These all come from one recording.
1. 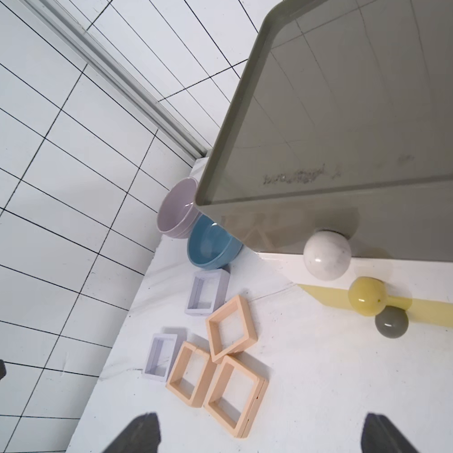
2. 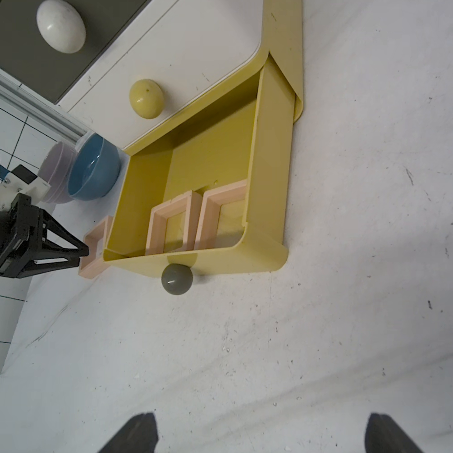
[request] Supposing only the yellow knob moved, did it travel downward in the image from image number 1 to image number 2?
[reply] No
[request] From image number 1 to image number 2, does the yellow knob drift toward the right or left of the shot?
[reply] Left
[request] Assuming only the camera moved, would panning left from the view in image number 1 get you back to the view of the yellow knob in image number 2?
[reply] No
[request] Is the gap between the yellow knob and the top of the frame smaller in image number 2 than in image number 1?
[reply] Yes
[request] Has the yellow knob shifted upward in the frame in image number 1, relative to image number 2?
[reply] No
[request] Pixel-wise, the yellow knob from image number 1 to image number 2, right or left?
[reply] Left
